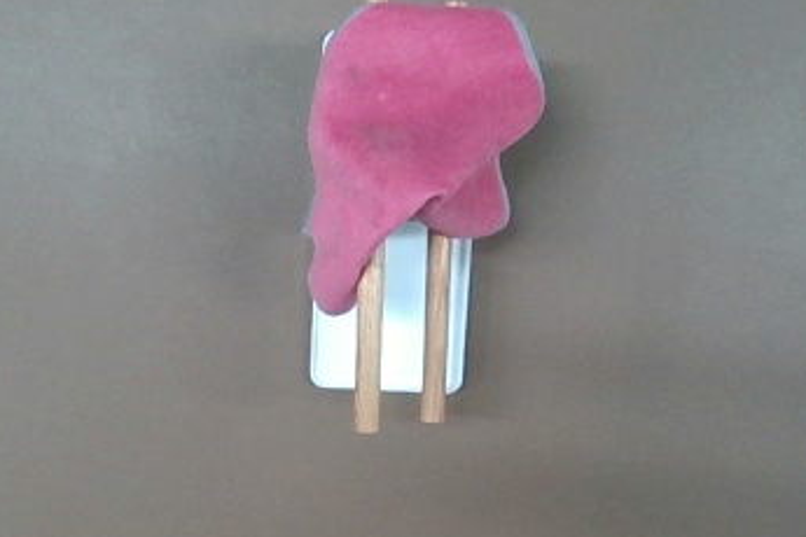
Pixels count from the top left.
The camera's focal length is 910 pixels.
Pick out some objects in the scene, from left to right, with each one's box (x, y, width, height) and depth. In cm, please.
- pink cloth: [308, 2, 236, 313]; 47.7 cm
- white rectangular tray: [308, 222, 164, 170]; 62.4 cm
- wooden stick: [353, 245, 32, 189]; 50.2 cm
- wooden stick: [421, 231, 32, 194]; 52.7 cm

